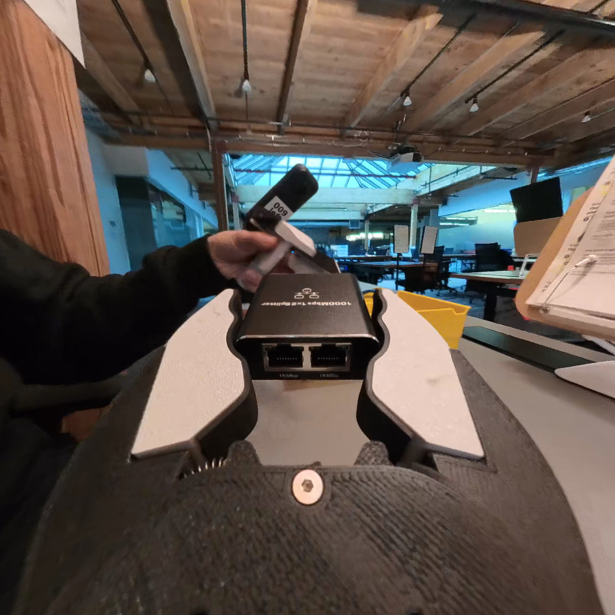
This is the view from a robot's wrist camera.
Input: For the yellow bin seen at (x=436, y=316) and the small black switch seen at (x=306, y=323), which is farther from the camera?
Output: yellow bin
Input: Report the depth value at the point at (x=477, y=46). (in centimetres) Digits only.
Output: 326.9
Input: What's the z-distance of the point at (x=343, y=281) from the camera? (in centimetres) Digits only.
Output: 13.2
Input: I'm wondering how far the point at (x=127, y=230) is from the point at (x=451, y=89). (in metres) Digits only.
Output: 5.993
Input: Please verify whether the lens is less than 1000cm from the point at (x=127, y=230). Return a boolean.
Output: True
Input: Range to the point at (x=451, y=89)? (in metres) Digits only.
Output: 3.894
